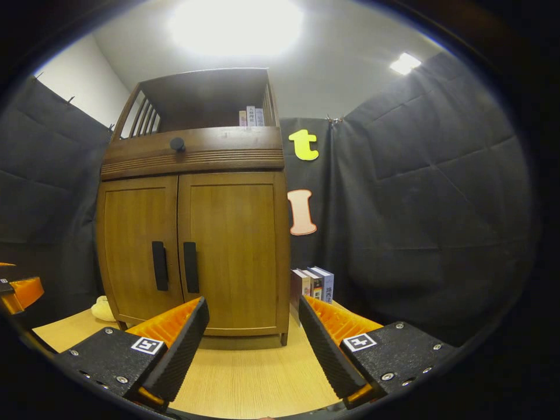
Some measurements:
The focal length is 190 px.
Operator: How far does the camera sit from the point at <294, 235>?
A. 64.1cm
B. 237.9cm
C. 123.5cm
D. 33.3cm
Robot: C.
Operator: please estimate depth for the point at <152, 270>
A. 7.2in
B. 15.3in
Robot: B.
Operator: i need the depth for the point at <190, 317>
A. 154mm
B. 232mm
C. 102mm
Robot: C.
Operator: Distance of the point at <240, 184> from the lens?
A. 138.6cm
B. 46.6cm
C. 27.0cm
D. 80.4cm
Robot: B.
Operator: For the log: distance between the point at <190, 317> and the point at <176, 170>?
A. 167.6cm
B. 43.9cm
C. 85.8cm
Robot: B.
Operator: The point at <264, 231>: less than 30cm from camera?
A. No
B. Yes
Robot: A.
